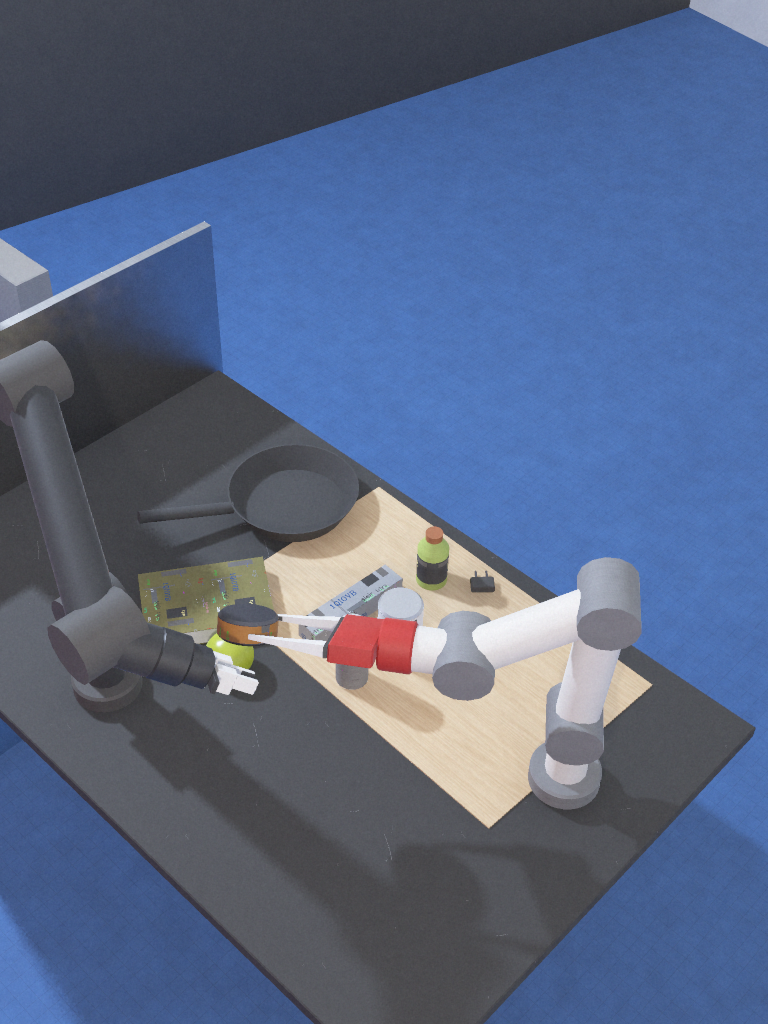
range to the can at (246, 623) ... 182 cm.
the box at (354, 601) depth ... 224 cm.
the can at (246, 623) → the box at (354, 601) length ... 44 cm.
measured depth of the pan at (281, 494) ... 248 cm.
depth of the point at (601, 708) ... 189 cm.
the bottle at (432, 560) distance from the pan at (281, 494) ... 36 cm.
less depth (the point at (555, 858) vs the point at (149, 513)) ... The point at (555, 858).
